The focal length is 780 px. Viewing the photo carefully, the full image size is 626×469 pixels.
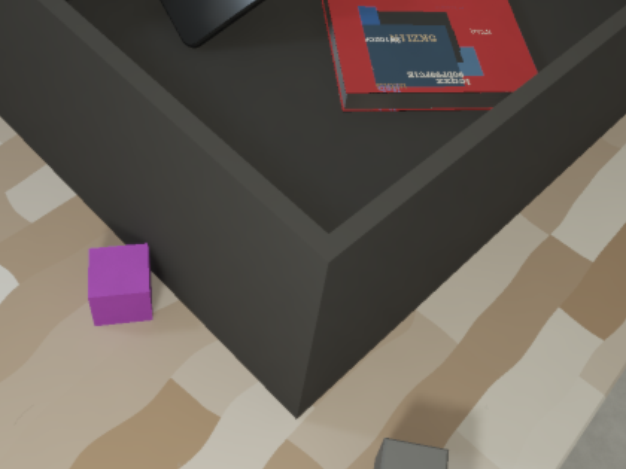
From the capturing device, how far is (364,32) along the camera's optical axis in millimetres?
640

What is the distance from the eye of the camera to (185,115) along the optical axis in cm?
37.4

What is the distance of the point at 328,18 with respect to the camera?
66.7 centimetres

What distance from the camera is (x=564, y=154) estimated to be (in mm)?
561

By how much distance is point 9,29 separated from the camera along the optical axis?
18.32 inches

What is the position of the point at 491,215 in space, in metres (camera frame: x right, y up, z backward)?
(0.117, 0.012, -0.509)

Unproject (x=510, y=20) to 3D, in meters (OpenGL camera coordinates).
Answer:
(0.175, 0.190, -0.670)

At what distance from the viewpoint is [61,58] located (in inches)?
16.95

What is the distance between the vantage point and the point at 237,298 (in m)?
0.435

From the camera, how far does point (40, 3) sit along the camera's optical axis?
16.11 inches
